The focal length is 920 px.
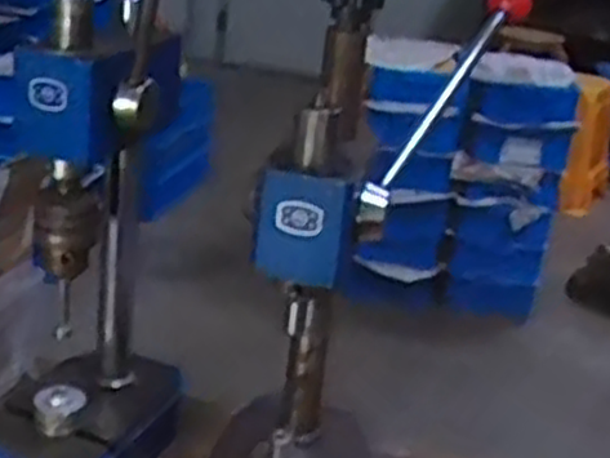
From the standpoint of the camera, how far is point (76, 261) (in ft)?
2.296

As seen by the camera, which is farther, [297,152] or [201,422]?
[201,422]

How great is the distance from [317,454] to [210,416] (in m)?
0.138

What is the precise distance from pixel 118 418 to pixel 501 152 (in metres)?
1.497

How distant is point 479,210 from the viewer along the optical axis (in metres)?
2.185

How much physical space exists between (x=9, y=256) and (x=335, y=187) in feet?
1.170

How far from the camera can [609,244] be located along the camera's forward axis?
2.663 meters

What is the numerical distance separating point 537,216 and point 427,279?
11.78 inches

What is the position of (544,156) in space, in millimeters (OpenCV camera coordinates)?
(564, -171, 2193)

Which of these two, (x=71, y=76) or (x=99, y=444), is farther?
(x=99, y=444)

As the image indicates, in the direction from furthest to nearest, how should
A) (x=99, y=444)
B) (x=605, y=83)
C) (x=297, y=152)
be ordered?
1. (x=605, y=83)
2. (x=99, y=444)
3. (x=297, y=152)

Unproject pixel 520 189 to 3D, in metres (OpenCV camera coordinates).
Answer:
(0.481, -0.091, 2.087)

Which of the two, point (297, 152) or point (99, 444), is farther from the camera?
point (99, 444)

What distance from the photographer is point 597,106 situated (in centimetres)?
282.5

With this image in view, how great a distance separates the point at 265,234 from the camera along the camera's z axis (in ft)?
2.065

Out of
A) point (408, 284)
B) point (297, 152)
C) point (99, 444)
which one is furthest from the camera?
point (408, 284)

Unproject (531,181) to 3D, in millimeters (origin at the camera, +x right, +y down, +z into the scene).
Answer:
(510, -109, 2100)

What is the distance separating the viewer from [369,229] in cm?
64.5

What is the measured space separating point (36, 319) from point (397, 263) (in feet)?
4.837

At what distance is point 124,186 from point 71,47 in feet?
0.498

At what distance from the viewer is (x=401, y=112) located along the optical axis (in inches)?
81.39

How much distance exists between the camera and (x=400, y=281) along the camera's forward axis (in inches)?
89.27

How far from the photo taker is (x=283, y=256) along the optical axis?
2.064 feet
